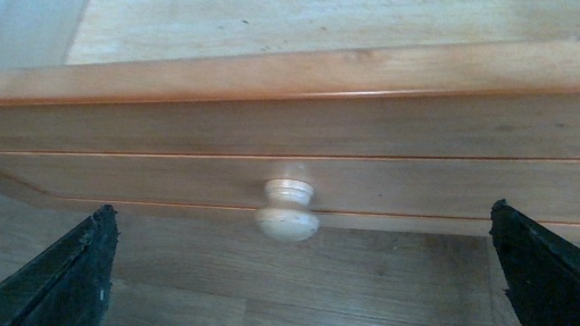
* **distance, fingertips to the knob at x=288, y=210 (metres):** 0.065
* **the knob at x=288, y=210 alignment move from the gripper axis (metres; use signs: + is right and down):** (0.002, 0.042)
